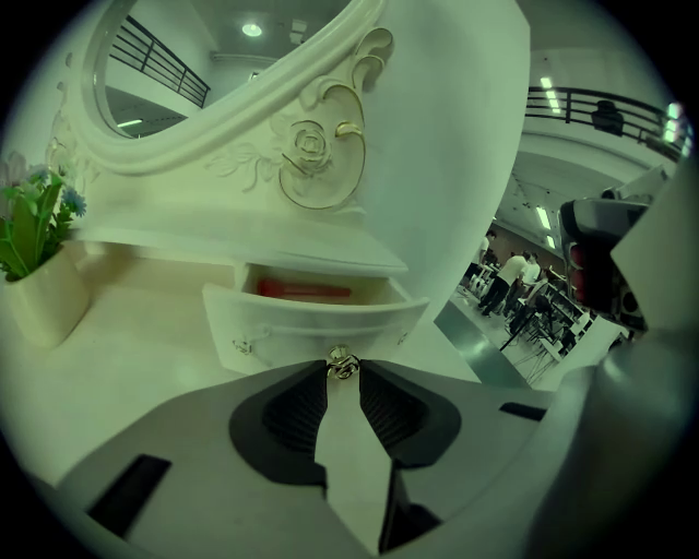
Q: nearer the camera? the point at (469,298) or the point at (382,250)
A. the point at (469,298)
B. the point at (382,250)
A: B
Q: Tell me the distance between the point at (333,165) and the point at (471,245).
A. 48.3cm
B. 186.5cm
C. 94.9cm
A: A
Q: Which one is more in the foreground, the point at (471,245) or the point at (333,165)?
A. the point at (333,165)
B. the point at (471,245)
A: A
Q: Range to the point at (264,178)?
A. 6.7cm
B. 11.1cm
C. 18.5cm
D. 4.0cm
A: C
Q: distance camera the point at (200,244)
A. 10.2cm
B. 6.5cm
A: A
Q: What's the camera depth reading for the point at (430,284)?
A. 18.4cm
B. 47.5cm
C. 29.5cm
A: B
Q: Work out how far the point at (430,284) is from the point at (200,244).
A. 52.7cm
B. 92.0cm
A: A
